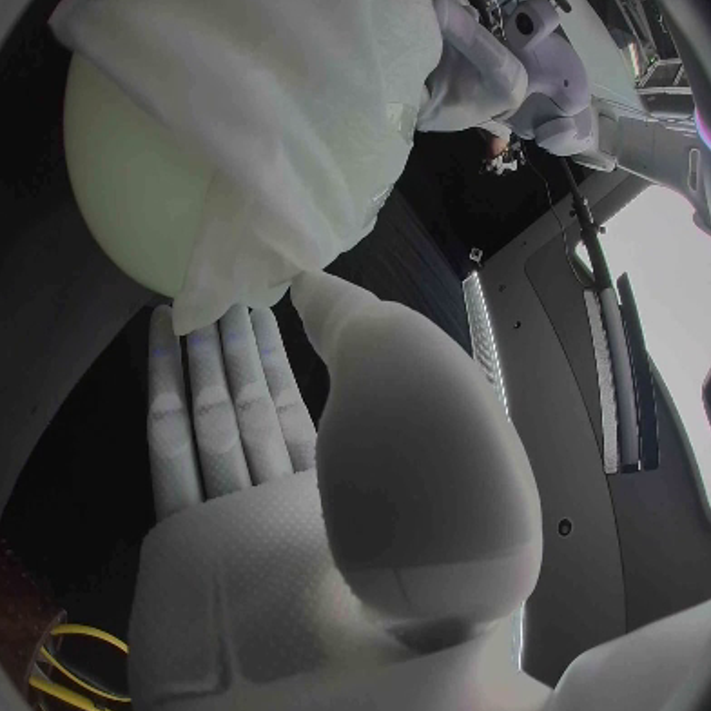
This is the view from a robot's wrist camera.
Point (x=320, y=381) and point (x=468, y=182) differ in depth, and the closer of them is point (x=320, y=381).
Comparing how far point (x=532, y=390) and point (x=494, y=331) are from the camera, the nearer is point (x=532, y=390).
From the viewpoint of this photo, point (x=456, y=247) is 7.9 ft away.
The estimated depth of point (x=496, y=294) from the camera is 6.9 ft.
